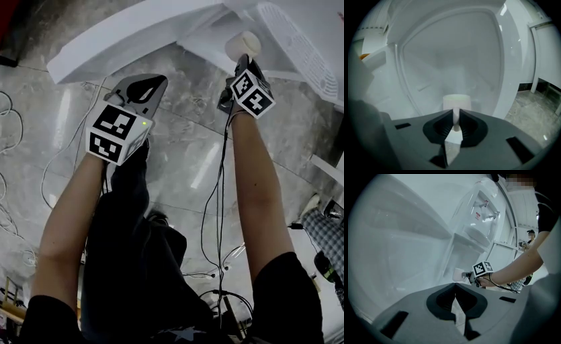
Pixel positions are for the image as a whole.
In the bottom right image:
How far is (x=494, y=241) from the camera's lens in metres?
0.868

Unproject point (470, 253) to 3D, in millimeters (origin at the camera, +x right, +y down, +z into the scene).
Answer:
(107, -33, 328)

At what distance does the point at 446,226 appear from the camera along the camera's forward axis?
13.3 centimetres

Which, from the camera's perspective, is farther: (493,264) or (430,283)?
(493,264)

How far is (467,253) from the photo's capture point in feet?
1.042

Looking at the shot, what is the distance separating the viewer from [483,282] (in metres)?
0.216

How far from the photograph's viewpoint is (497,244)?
2.694ft

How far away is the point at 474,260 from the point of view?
0.363m

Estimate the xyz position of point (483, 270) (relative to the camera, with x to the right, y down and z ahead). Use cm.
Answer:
(13.0, 5.2, 20.5)

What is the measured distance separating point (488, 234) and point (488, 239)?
100 millimetres

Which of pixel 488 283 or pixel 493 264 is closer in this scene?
pixel 488 283

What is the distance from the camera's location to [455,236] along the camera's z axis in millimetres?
215

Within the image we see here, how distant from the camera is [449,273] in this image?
352 millimetres

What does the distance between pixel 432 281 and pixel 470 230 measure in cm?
30.5

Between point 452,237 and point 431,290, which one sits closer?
point 431,290

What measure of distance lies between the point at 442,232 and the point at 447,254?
12.0 cm

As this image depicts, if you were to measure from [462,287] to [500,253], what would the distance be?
1130 millimetres
